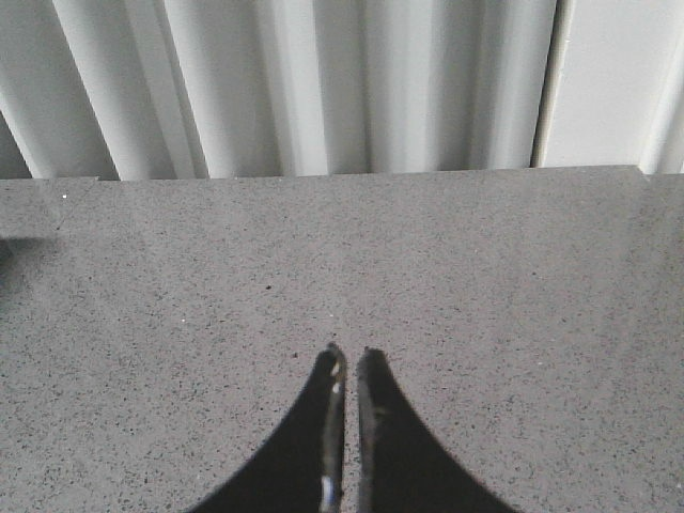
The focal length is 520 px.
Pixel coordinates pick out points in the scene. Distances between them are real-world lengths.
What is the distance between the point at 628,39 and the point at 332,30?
0.309 meters

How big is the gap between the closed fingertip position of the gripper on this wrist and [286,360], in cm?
32.4

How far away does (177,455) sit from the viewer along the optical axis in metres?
0.371

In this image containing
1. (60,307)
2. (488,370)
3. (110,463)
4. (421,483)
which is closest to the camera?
(421,483)

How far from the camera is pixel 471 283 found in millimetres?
487

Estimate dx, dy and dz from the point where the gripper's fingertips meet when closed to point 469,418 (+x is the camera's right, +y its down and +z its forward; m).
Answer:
(0.088, 0.093, 0.260)

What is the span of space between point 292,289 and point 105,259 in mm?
213

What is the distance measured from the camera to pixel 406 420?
0.274 ft

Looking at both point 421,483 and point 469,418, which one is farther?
point 469,418

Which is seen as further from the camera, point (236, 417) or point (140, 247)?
point (140, 247)

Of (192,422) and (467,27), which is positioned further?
(467,27)

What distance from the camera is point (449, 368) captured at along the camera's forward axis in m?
0.413

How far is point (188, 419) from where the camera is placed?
0.394m

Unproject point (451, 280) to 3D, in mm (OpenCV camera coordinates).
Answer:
(99, 33, 493)

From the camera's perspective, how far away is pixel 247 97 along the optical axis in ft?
2.092

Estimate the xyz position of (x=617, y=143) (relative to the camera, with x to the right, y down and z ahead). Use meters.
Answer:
(0.316, -0.119, 0.616)

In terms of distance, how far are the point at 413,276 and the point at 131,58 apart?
424 millimetres

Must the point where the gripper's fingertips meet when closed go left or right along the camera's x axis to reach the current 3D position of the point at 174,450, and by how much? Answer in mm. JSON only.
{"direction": "left", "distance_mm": 122}

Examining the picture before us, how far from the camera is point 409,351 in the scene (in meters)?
0.430

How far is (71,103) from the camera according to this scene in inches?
26.08

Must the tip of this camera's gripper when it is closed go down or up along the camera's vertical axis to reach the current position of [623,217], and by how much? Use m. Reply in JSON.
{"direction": "up", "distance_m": 0.061}

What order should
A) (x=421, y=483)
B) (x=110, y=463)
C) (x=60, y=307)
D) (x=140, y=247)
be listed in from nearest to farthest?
(x=421, y=483), (x=110, y=463), (x=60, y=307), (x=140, y=247)

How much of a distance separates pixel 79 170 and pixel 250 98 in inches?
10.74

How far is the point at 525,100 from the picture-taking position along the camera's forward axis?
0.605 m

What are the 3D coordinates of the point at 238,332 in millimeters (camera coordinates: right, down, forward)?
(-94, 77, 460)

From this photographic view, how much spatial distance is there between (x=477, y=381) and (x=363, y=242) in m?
0.200

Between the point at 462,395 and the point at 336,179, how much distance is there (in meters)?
0.344
